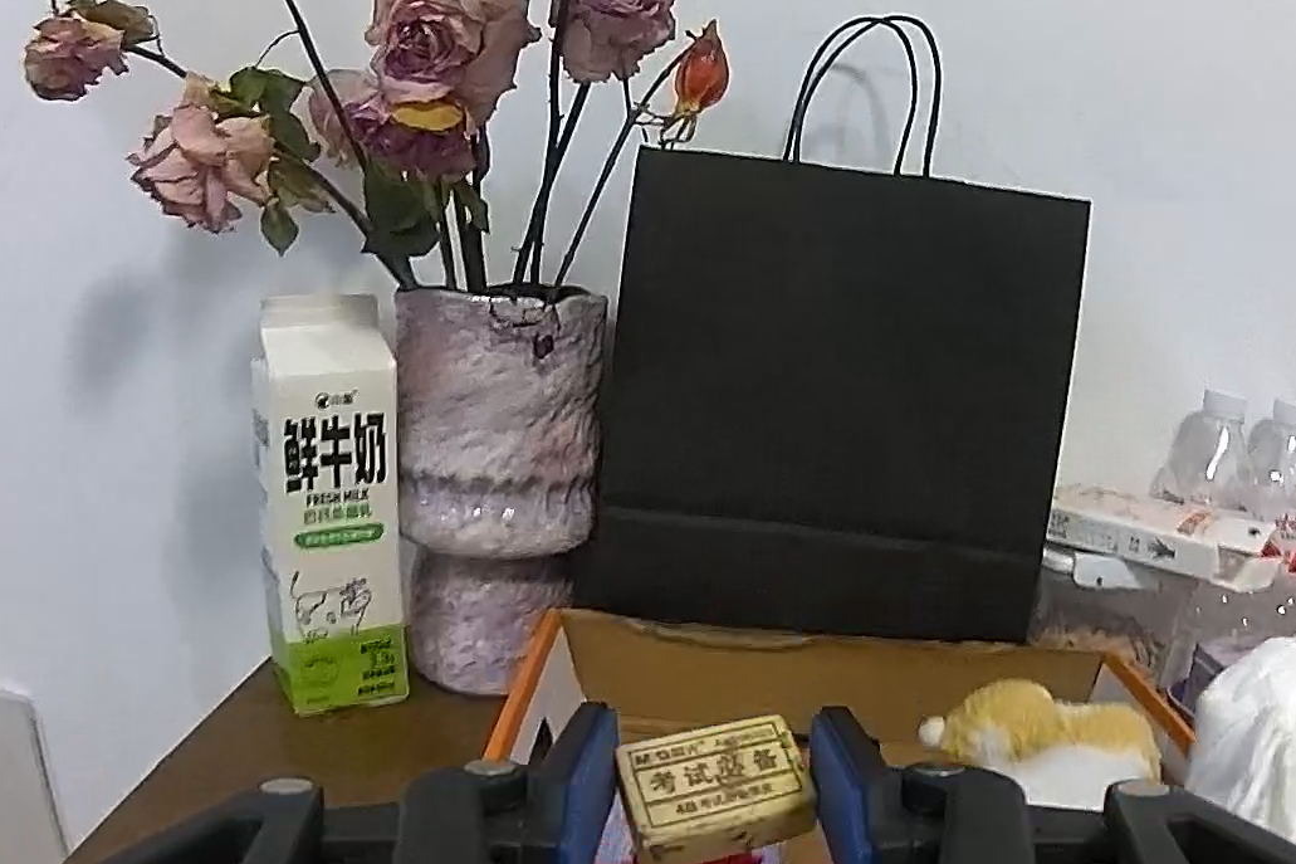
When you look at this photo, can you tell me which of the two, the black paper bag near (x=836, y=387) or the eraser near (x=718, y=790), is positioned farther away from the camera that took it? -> The black paper bag sits farther back.
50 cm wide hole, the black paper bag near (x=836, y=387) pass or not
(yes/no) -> Yes
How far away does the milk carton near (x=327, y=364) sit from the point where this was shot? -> Maybe 47.1 cm.
